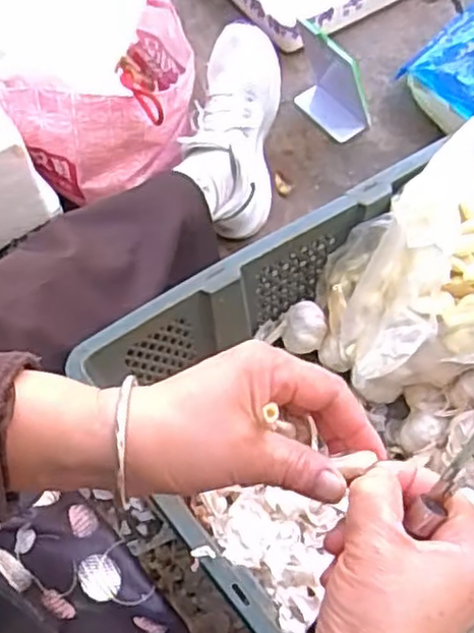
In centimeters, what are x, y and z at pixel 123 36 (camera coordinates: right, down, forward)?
(-13.5, -33.1, 90.1)

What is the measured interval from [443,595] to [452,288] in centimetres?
40.7

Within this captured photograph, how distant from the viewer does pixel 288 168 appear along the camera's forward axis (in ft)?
3.462

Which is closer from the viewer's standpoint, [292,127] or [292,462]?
[292,462]

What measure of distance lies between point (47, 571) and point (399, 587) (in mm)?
287

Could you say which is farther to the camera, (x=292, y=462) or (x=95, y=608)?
(x=95, y=608)

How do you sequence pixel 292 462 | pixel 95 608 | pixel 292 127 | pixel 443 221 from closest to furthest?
pixel 292 462, pixel 95 608, pixel 443 221, pixel 292 127

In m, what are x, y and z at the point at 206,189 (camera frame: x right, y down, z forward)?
(-0.034, -0.145, 0.856)

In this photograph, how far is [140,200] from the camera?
789 mm

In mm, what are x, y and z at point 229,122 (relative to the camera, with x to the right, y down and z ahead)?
(-8, -230, 894)

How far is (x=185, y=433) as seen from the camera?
0.987 ft

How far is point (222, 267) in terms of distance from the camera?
0.623 metres

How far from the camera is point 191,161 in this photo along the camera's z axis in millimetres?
882

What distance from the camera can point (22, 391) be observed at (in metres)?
0.307

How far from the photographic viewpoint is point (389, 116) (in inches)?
42.95

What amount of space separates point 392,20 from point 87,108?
2.015 ft

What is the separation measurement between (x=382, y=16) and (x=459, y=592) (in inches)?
43.99

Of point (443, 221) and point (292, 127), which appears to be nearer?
point (443, 221)

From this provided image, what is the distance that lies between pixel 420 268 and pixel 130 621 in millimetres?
369

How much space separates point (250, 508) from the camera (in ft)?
2.039

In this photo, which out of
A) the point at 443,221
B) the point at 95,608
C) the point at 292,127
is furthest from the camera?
the point at 292,127

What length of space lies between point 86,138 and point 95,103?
0.043 meters

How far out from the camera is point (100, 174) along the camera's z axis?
89.6cm
